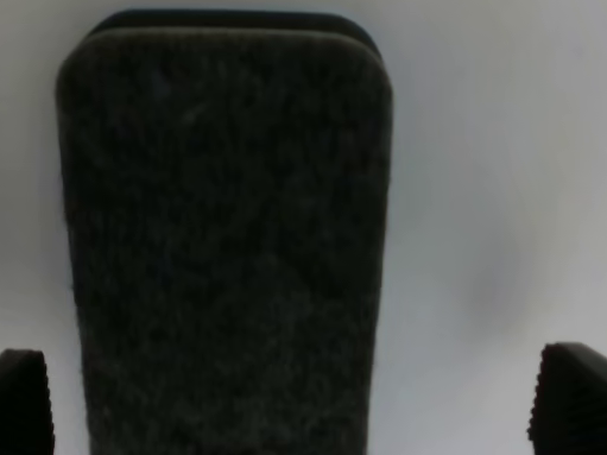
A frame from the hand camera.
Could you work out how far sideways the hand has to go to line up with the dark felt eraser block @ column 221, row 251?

11 millimeters to the left

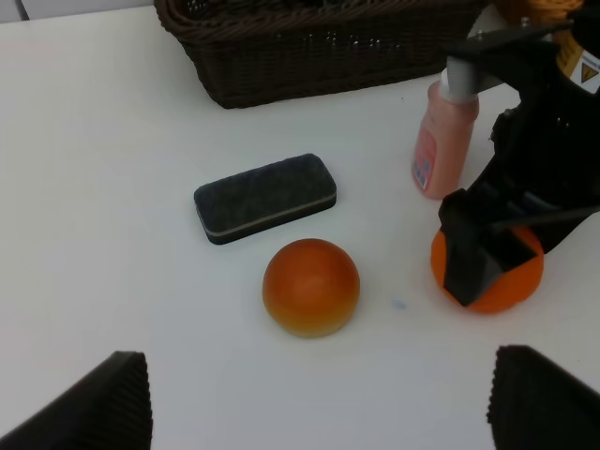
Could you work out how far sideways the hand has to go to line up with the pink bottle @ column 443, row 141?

102 millimeters to the right

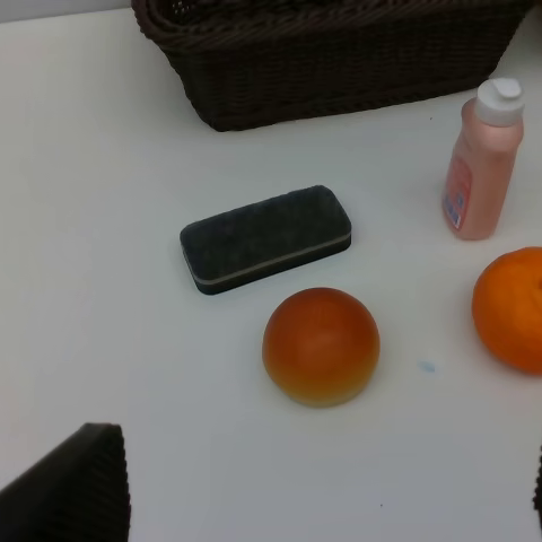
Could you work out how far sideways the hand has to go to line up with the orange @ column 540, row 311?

113 millimeters to the right

